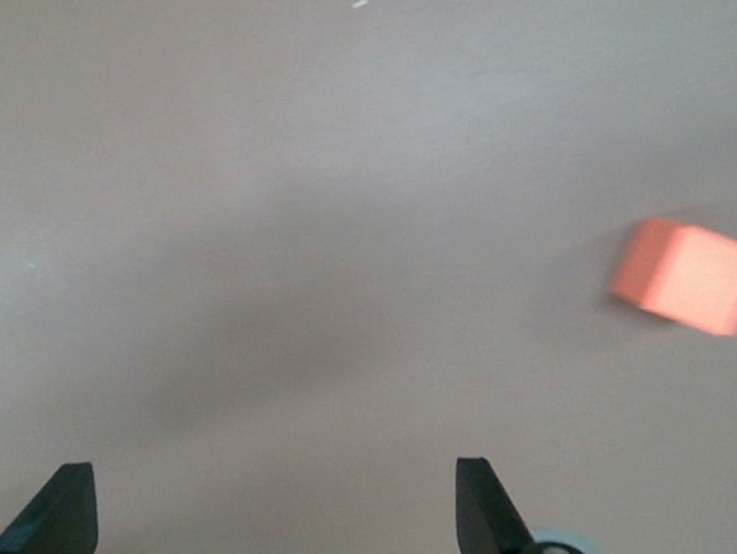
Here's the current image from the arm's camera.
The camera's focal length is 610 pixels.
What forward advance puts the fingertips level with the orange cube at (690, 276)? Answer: 24.8 cm forward.
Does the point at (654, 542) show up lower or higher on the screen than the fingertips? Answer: Lower.
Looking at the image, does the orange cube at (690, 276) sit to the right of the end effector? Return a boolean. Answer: true
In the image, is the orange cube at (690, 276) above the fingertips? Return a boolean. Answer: True.
